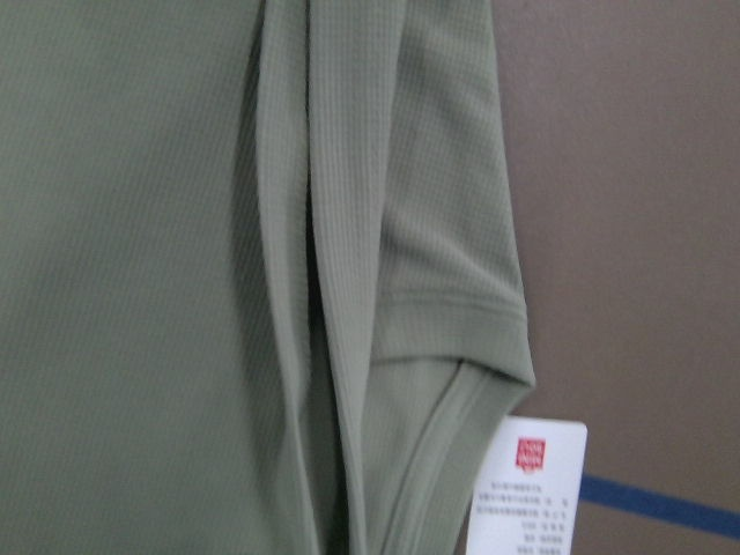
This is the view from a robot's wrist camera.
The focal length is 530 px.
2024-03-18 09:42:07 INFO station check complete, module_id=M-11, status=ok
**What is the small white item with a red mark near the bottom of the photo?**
It looks like a printed tag or label.

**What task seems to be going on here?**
It looks like a piece of fabric, probably clothing, is being handled or folded on a flat surface.

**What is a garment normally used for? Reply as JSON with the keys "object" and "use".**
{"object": "garment", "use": "being worn on the body"}

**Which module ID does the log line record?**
The log line records module ID M-11.

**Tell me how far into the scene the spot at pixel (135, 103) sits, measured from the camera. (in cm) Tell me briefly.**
The camera is 16.9 centimetres from the spot at pixel (135, 103).

